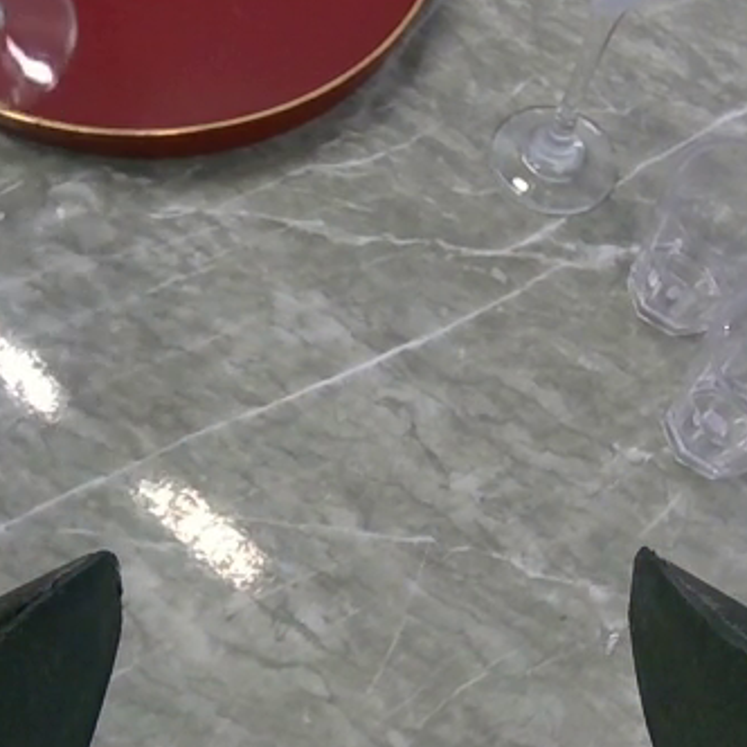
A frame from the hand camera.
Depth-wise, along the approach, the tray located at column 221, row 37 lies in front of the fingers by 371 mm.
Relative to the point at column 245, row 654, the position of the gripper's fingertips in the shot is higher.
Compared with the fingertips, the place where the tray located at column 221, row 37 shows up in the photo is higher.
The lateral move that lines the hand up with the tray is 89 mm to the left.
